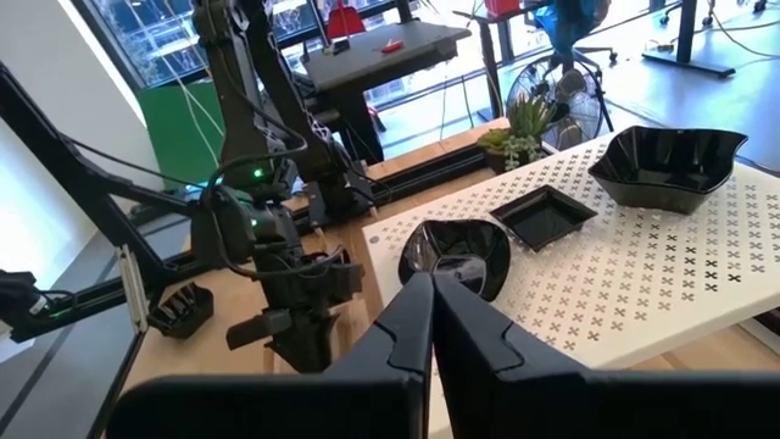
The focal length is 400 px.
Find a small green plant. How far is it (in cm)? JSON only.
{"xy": [529, 111], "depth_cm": 64.9}
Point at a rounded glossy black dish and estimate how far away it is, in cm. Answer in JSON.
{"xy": [662, 168], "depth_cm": 34.1}
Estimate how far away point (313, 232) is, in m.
0.738
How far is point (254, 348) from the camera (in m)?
0.538
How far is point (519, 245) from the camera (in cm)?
32.3
